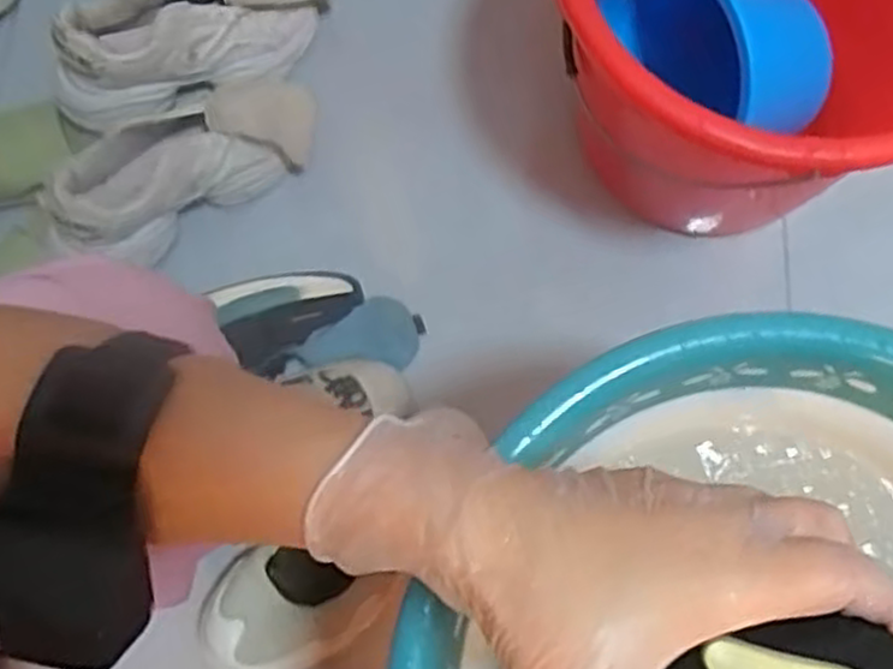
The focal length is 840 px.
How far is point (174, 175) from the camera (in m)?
0.698
